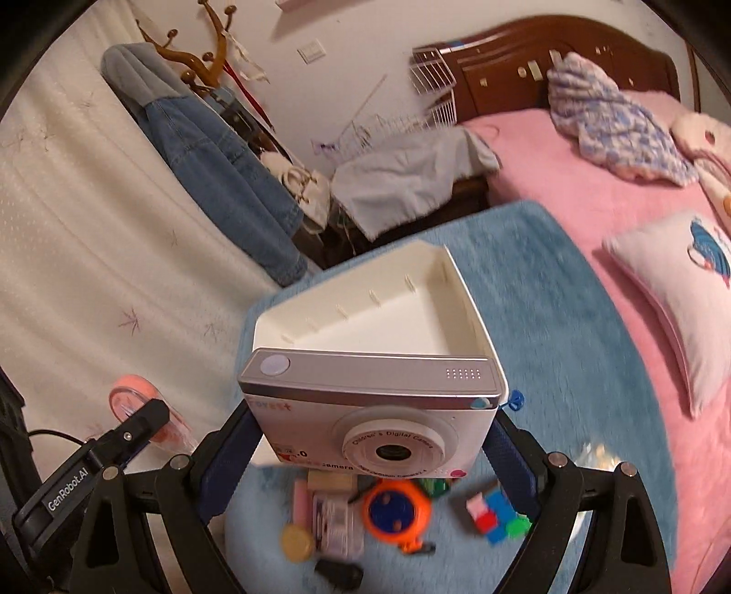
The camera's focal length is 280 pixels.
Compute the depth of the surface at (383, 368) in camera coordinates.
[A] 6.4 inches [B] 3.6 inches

B

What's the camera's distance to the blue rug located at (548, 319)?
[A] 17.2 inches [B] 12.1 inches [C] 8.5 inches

B

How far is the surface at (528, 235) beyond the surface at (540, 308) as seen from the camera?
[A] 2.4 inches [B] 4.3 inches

A

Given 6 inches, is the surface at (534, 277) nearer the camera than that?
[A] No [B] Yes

A

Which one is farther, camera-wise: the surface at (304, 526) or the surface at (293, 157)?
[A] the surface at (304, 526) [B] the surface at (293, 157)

B

